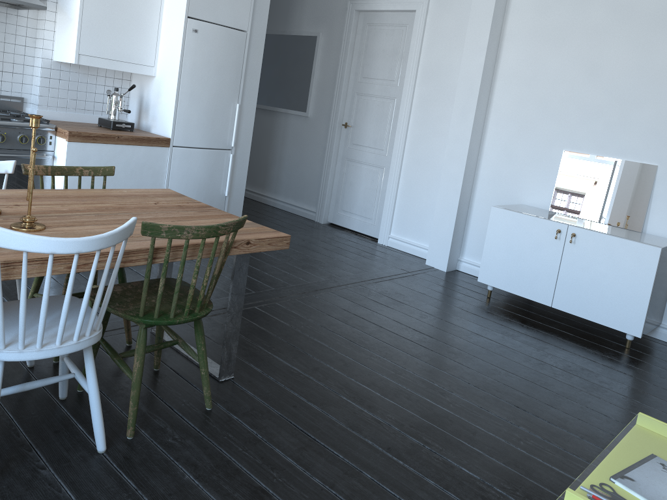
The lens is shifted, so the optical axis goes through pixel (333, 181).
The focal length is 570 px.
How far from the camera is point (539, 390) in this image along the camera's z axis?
9.92ft

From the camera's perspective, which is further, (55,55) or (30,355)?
(55,55)

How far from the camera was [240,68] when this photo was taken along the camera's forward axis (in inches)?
188

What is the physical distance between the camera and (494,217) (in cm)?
445

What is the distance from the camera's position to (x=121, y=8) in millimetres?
4284

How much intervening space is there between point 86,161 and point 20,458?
2.44 metres

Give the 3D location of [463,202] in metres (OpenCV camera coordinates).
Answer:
(1.16, 0.18, 5.13)

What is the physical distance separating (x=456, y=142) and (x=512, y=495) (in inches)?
132

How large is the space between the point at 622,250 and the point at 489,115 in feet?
5.68

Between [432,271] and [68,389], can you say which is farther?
[432,271]

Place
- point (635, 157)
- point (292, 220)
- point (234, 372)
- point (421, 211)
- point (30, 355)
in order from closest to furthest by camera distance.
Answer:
point (30, 355) < point (234, 372) < point (635, 157) < point (421, 211) < point (292, 220)

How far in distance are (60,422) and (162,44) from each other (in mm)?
3128

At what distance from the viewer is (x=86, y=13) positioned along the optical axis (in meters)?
4.11

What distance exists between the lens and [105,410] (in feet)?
7.41

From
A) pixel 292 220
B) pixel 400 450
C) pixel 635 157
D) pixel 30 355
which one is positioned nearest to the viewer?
pixel 30 355

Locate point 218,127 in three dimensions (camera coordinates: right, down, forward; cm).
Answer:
(-95, -45, 472)

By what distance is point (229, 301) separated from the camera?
2566 mm

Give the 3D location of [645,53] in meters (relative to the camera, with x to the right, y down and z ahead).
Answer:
(2.32, -0.95, 4.25)

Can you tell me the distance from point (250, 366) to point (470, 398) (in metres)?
1.09

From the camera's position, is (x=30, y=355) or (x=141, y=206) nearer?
(x=30, y=355)

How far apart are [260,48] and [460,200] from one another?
7.24 feet

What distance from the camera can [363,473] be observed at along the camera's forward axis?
6.95 feet

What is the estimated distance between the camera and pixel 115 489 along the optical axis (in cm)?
184
